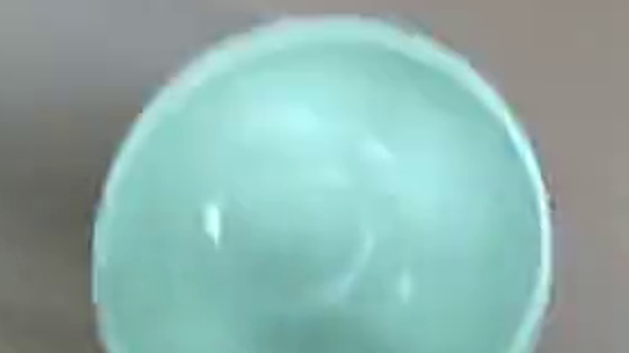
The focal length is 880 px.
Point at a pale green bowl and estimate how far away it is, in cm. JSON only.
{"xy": [322, 245], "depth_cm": 26.8}
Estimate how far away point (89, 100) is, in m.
0.257
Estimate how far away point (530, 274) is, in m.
0.250
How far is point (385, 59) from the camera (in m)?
0.238
